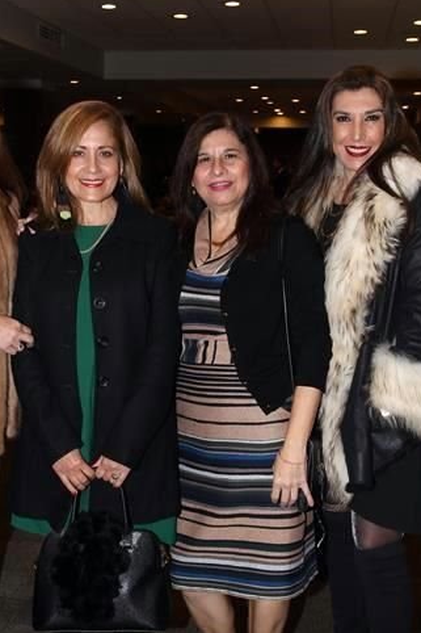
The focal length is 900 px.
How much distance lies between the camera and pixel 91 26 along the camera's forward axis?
11.6 m

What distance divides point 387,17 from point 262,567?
31.7ft

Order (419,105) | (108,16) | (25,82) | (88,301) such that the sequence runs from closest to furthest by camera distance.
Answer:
(88,301) → (108,16) → (25,82) → (419,105)

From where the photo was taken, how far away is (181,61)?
14.0 metres

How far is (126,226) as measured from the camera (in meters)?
2.23

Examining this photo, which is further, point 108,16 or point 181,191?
point 108,16

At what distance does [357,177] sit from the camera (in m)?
2.34

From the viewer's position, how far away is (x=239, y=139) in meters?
2.26

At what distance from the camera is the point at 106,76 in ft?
46.3

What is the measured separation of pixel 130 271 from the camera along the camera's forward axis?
2.18 metres

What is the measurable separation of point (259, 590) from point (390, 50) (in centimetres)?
1248

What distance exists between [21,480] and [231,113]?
1089mm

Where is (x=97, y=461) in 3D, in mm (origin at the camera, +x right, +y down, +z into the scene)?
(-273, 349, 2178)

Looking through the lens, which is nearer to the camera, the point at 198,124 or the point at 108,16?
the point at 198,124

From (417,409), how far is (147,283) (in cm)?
71

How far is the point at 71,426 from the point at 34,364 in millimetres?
175

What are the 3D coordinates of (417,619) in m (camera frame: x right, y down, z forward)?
(0.76, 1.10, 3.40)

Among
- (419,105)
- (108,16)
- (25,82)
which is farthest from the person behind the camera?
(419,105)

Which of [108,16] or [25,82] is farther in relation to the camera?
[25,82]

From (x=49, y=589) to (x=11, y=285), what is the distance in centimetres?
77

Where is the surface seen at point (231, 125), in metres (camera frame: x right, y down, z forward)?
(0.05, -0.49, 2.27)

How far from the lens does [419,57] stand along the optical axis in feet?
44.7

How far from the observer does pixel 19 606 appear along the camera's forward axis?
3.38 meters
